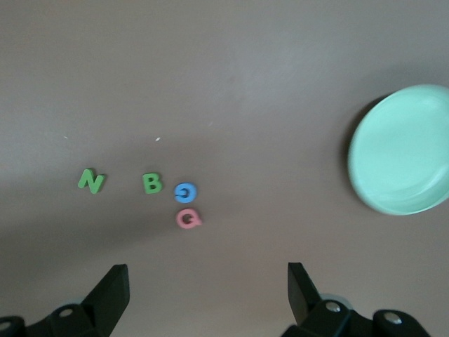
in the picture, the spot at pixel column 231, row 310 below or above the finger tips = below
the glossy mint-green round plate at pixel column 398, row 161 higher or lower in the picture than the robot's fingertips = higher
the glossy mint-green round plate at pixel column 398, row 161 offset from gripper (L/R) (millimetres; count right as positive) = 291
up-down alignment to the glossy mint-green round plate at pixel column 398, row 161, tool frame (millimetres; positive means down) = -42
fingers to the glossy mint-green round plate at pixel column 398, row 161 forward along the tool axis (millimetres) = 275
